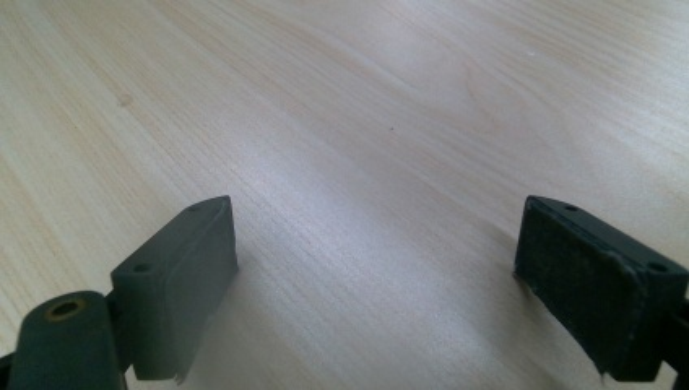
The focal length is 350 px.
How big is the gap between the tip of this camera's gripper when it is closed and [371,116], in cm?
4.0

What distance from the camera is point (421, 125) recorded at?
0.408ft

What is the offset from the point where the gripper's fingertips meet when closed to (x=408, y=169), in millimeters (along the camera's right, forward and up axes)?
(12, 3, 17)

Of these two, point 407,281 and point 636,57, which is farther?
point 636,57

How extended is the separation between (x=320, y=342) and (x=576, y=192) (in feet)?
0.297

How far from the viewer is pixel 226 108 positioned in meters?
0.130

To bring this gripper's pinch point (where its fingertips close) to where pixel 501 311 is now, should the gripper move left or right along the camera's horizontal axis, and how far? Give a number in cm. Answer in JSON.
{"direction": "right", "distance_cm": 3.3}

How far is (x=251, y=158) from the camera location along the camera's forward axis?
0.119 meters

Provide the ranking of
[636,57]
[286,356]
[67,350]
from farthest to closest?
1. [636,57]
2. [286,356]
3. [67,350]

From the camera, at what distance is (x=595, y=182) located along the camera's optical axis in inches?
4.43

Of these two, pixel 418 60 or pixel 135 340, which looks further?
pixel 418 60

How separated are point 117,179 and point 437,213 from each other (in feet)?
0.342

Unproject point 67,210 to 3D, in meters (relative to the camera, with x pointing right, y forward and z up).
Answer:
(-0.087, 0.110, -0.005)

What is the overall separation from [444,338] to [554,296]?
1.16 inches

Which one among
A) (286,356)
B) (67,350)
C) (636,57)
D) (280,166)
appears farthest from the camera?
(636,57)

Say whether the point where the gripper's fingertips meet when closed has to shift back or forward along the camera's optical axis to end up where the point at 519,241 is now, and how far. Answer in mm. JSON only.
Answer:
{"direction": "back", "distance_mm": 17}

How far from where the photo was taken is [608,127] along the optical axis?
123 mm

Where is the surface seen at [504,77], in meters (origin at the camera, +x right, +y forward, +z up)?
(0.062, 0.135, 0.046)

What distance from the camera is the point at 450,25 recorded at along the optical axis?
0.150m

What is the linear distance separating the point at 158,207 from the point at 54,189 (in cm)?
3.7

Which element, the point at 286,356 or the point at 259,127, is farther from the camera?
the point at 259,127

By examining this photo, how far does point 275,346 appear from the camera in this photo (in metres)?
0.090

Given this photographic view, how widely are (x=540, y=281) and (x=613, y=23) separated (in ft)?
0.444

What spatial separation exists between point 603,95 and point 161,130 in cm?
16.2

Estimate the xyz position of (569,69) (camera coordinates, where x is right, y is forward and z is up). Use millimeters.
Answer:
(89, 137, 50)

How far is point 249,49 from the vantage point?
144mm

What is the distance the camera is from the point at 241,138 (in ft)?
0.403
